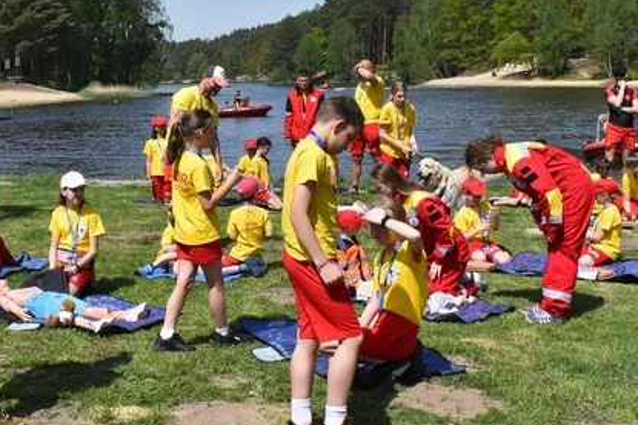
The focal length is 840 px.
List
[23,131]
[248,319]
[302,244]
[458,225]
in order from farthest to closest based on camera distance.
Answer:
[23,131]
[458,225]
[248,319]
[302,244]

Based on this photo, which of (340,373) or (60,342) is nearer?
(340,373)

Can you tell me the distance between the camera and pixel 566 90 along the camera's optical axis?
7685 centimetres

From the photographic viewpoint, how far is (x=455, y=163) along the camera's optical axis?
24549 mm

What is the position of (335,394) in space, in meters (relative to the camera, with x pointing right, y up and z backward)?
(0.09, -0.99, -4.59)

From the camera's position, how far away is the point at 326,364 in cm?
605

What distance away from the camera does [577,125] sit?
39272mm

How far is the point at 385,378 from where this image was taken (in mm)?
5718

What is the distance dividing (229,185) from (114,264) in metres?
3.59

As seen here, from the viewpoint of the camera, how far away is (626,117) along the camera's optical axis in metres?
14.4

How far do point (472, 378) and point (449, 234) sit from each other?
1.05 meters

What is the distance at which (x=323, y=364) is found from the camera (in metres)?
6.05

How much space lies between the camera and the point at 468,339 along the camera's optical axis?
6.84 metres

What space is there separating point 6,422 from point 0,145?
3220 cm

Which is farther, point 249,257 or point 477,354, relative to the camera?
point 249,257

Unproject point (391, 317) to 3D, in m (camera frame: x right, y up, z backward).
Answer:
(0.46, -0.69, -5.62)

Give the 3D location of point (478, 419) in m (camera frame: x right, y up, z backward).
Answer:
(0.94, -1.24, -5.19)

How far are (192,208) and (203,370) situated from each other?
3.83ft

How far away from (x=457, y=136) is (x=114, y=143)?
1423cm

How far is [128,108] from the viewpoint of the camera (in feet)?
227

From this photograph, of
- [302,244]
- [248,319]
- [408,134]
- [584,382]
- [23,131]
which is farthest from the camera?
[23,131]

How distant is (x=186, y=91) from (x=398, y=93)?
215 inches
